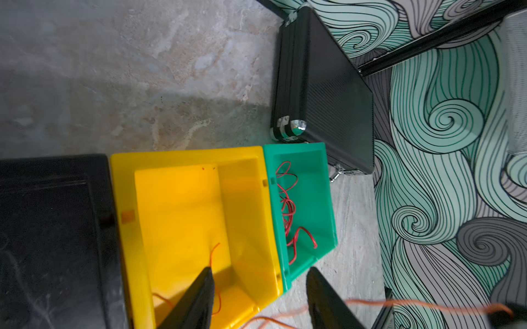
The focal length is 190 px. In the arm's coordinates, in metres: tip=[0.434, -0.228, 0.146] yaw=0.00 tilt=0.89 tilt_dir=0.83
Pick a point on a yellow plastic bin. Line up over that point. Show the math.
Yellow plastic bin: at (193, 198)
Going straight down, the gripper lands at: (176, 236)
Offset right in the picture ≈ 0.016 m
Offset up in the picture ≈ 0.037 m
Picture right, in the arm's axes = (cos(yaw), sin(yaw)) = (cos(0.00), sin(0.00)) = (1.000, 0.000)
Picture up, in the arm's axes = (-sin(yaw), cos(yaw)) = (0.000, 1.000)
Move = offset right · picture right + offset up · picture up = 0.016 · (1.000, 0.000) + 0.037 · (0.000, 1.000) = (0.016, 0.037) m
New position = tip + move = (0.434, -0.228) + (0.016, 0.037) = (0.450, -0.191) m
Length of the move = √(0.016² + 0.037²) = 0.040 m
Lined up before moving (within 0.02 m)? 0.040 ≥ 0.02, so no
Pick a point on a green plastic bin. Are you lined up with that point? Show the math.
Green plastic bin: at (310, 195)
Going straight down, the gripper lands at: (176, 236)
Offset right in the picture ≈ 0.177 m
Offset up in the picture ≈ 0.039 m
Picture right, in the arm's axes = (cos(yaw), sin(yaw)) = (cos(0.00), sin(0.00)) = (1.000, 0.000)
Picture up, in the arm's axes = (-sin(yaw), cos(yaw)) = (0.000, 1.000)
Move = offset right · picture right + offset up · picture up = 0.177 · (1.000, 0.000) + 0.039 · (0.000, 1.000) = (0.177, 0.039) m
New position = tip + move = (0.434, -0.228) + (0.177, 0.039) = (0.611, -0.189) m
Length of the move = √(0.177² + 0.039²) = 0.181 m
Lined up (within 0.02 m)? 0.181 ≥ 0.02, so no
